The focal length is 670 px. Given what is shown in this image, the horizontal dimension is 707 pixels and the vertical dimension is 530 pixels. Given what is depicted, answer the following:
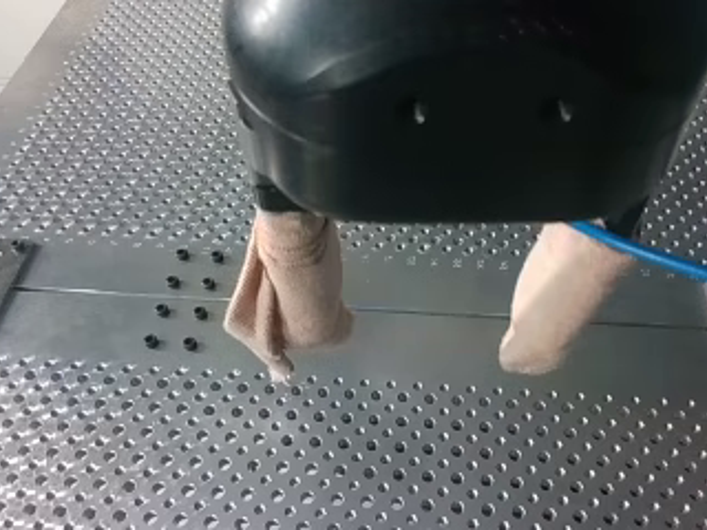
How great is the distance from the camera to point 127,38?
826 mm

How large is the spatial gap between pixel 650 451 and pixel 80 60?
2.361 ft

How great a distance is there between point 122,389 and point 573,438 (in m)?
0.334

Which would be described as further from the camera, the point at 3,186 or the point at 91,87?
the point at 91,87

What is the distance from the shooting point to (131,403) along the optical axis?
505mm

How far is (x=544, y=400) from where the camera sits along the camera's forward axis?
0.490 m

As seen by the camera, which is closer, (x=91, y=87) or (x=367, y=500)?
(x=367, y=500)

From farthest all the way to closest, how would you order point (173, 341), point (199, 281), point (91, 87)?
1. point (91, 87)
2. point (199, 281)
3. point (173, 341)

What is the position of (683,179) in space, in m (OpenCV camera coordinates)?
(0.321, -0.083, 0.639)

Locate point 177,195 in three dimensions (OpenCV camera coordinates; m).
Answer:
(-0.165, -0.065, 0.649)

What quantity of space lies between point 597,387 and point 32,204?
1.723ft

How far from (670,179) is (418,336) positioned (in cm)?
31.1

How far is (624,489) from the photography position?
1.454 ft

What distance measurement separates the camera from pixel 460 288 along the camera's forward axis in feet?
1.846

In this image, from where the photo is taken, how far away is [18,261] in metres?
0.595

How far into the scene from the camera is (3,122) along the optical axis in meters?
0.728

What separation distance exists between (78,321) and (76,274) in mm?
51

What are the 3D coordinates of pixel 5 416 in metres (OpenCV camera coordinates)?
(-0.251, 0.110, 0.501)

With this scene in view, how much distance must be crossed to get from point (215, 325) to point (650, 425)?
1.118 ft

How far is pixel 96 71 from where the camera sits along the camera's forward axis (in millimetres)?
782

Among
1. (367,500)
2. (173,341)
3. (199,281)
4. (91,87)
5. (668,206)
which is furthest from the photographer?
(91,87)

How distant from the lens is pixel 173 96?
75.0cm
